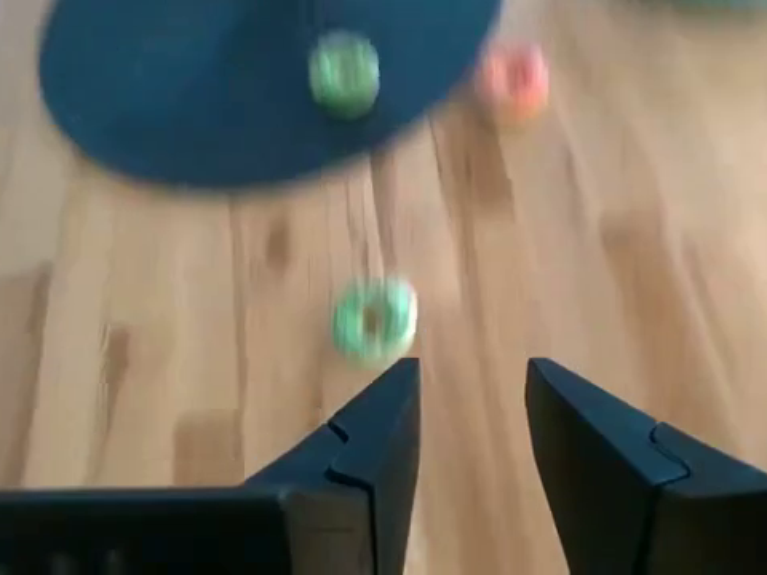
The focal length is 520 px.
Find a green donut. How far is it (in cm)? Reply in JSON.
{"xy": [376, 312], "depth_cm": 29.0}
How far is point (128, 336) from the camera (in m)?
0.32
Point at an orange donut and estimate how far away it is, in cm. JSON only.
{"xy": [513, 66], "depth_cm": 34.0}
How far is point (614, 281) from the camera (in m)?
0.30
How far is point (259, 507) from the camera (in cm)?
3.5
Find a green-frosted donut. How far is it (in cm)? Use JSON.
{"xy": [344, 58], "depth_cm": 35.3}
